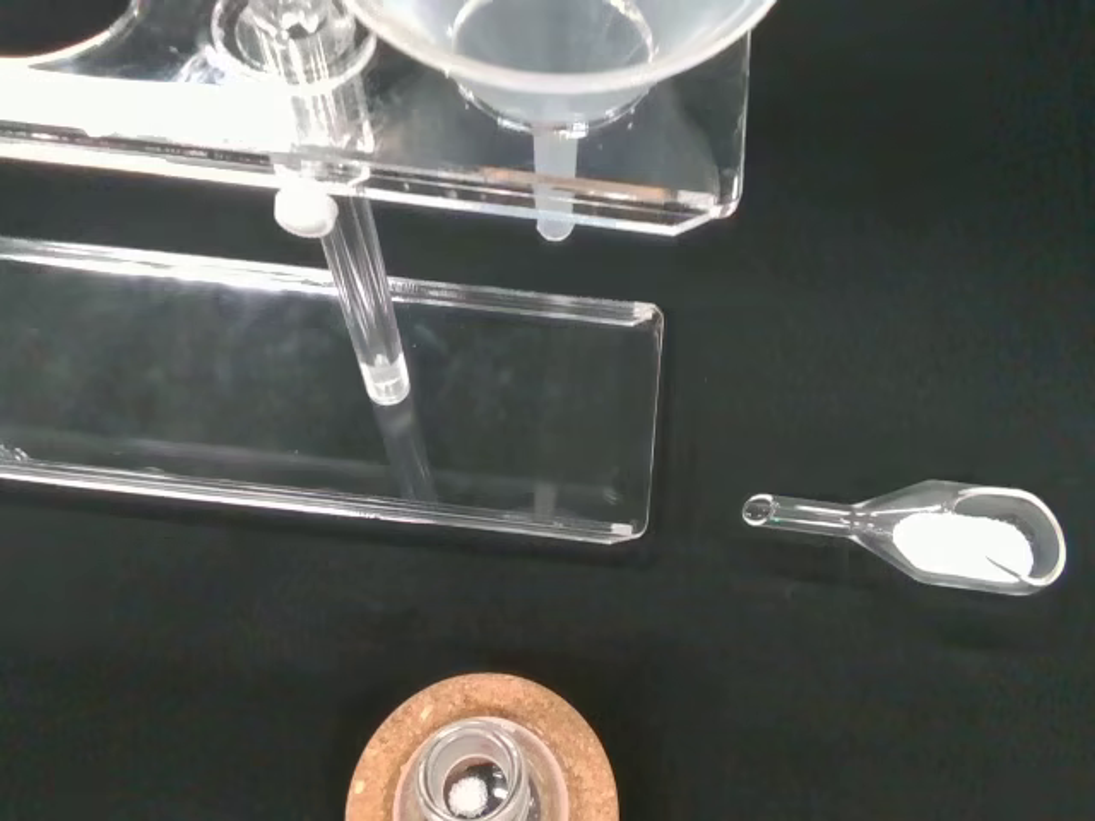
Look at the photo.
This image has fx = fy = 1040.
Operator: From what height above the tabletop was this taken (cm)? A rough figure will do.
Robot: 35
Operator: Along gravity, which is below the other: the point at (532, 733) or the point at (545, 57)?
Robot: point at (532, 733)
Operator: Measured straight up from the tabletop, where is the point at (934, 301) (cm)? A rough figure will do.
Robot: 0
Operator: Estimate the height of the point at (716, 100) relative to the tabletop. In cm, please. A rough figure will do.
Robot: 18
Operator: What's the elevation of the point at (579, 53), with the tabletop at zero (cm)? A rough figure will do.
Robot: 18
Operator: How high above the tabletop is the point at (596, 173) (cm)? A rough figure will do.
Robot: 17
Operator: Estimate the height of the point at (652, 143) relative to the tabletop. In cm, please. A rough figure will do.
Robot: 18
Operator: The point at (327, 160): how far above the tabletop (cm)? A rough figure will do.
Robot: 17
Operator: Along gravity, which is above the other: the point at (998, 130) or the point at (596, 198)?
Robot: point at (596, 198)
